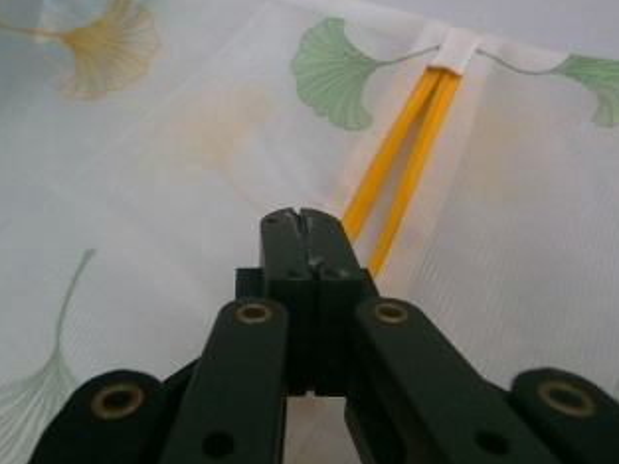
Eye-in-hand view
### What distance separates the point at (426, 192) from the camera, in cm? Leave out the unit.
14.9

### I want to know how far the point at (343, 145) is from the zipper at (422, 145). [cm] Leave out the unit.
2.8

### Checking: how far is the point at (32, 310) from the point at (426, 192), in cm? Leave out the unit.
13.8

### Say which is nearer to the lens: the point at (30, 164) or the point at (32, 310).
point at (32, 310)

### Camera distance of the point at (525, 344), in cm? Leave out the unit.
12.9

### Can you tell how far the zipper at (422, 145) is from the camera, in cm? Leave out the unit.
15.6

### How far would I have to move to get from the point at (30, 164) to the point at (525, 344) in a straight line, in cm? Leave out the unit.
18.4

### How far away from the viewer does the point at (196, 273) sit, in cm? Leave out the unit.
13.8

